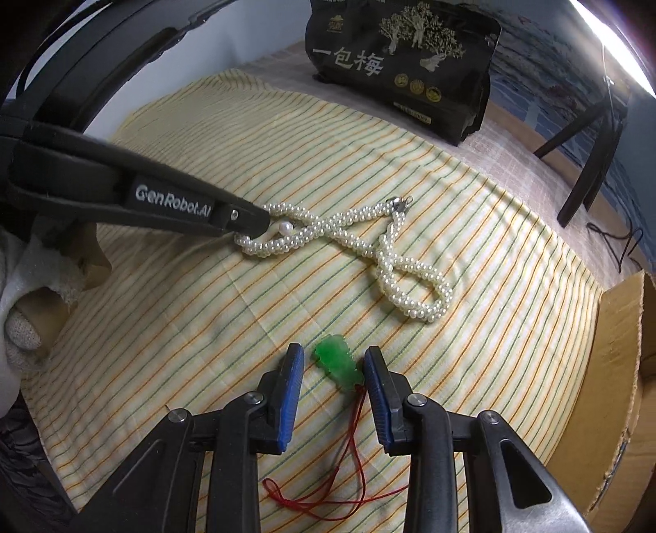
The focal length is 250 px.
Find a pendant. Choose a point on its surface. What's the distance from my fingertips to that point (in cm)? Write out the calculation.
Where the fingertips would meet: at (332, 354), depth ≈ 12.9 cm
Pendant: at (340, 362), depth ≈ 12.1 cm
Ahead = object depth - fingertip depth = 12.1 - 12.9 = -0.8 cm
Right of the fingertips ≈ 0.4 cm
Down from the fingertips ≈ 0.2 cm
Straight-line distance = √(ahead² + right² + down²) = √((-0.8)² + 0.4² + 0.2²) = 0.9 cm
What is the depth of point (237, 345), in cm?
12.5
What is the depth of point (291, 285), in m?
0.138
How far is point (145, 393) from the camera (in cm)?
11.1
